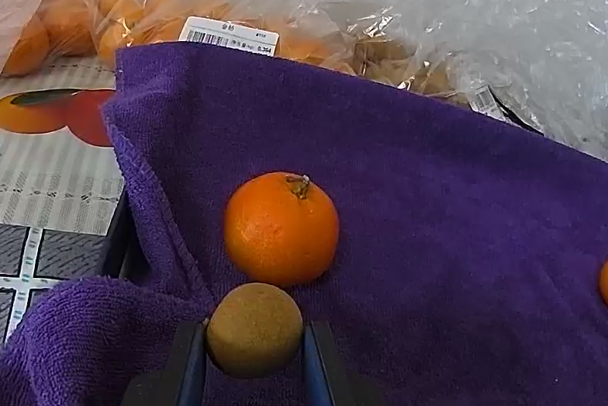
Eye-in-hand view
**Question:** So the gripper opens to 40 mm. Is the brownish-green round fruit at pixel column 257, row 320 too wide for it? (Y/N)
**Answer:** N

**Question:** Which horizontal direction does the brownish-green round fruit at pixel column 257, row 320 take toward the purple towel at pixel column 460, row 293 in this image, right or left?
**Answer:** Right

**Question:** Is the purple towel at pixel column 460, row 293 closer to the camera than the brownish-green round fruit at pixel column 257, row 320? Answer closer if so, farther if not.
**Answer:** Farther

